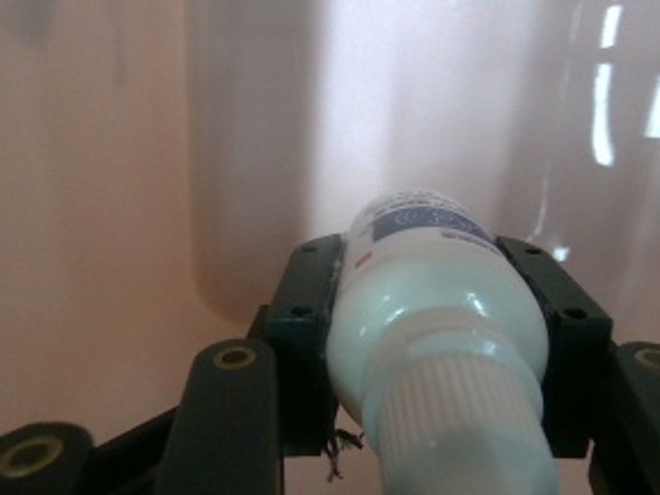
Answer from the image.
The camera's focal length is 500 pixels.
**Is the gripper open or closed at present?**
The gripper is closed around an object.

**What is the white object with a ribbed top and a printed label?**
It is a white plastic bottle with a screw cap.

**How far is the small white bottle located at (x=429, y=335) from me, looking through this camera? I need it in mm.**
It's about 64 mm away.

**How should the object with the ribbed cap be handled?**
It should be held securely around its body, without squeezing it too hard.

**For the point at (x=266, y=321) and the point at (x=480, y=74), whose distance to the camera is larger?**
the point at (x=480, y=74)

**Tell me the distance from the viewpoint to the point at (x=645, y=386). I need it in mm.**
Approximately 63 mm.

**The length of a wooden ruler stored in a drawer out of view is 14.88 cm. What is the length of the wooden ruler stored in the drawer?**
14.88 cm

